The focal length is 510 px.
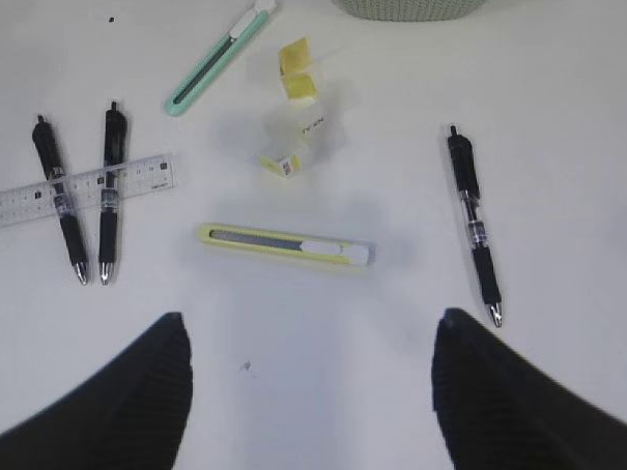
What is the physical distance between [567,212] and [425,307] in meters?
0.12

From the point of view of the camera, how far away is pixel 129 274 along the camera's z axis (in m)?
0.38

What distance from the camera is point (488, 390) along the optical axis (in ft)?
0.29

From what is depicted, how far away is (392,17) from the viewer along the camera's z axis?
399 mm

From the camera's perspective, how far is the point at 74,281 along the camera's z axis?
38.6 centimetres

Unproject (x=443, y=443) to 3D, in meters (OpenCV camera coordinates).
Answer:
(0.084, 0.136, 0.338)

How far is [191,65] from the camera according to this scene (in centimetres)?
41.7

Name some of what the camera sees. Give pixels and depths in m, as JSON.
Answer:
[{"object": "yellow knife", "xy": [285, 245], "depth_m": 0.369}]

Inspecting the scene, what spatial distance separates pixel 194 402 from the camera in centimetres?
36.0

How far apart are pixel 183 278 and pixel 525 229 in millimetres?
249

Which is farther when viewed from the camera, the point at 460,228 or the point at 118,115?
the point at 118,115

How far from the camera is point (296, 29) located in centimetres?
41.5

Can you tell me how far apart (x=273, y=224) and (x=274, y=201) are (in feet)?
0.06

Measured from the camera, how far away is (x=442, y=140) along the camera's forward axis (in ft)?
1.25

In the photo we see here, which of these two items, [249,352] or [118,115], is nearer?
[249,352]

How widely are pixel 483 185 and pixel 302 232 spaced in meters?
0.14

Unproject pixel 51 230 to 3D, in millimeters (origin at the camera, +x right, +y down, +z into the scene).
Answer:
(-203, -4, 397)
